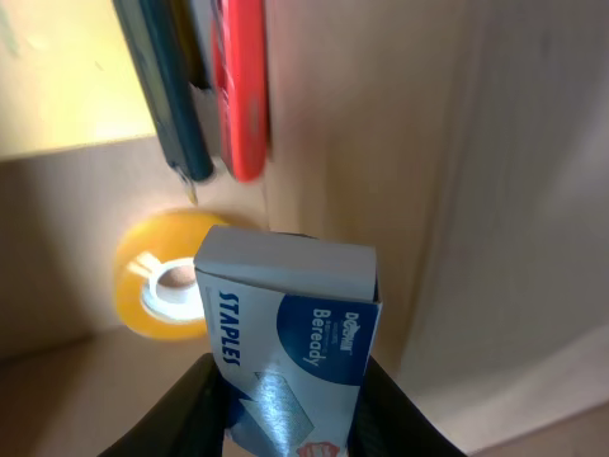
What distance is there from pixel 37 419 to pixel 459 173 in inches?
6.77

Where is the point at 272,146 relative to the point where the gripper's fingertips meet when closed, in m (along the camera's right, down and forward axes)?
(-0.005, -0.062, 0.047)

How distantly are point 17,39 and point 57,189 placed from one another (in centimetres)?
5.2

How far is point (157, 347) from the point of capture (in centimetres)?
17.5

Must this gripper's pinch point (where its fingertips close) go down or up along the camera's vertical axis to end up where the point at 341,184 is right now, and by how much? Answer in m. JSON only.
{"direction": "up", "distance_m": 0.044}

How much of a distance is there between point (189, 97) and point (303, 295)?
0.08m

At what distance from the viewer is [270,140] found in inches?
5.51

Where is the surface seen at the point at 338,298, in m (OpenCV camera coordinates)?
(0.005, 0.011, 0.063)

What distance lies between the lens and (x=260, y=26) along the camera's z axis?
4.44 inches

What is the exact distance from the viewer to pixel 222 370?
7.6 cm

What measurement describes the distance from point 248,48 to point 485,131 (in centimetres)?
7.6

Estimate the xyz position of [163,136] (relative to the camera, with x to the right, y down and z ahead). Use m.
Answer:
(-0.043, -0.028, 0.123)

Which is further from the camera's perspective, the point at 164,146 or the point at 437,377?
the point at 164,146

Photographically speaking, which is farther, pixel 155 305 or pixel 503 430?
pixel 155 305

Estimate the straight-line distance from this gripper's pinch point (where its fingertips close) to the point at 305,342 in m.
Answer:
0.03

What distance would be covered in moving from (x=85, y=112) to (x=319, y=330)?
3.82 inches

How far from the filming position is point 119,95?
0.12m

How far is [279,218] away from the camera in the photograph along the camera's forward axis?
0.16m

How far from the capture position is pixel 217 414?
8.3 cm

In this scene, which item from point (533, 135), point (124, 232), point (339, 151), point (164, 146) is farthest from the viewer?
point (124, 232)

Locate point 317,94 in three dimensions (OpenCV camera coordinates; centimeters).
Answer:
(0.3, -3.2, 9.7)

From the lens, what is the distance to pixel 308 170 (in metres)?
0.12

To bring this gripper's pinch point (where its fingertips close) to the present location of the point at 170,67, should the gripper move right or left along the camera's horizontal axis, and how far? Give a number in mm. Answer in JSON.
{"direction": "left", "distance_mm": 30}

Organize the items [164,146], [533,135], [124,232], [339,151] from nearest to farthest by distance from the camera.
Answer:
[533,135] < [339,151] < [164,146] < [124,232]

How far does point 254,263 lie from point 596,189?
0.203 ft

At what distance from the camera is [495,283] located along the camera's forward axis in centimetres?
8.3
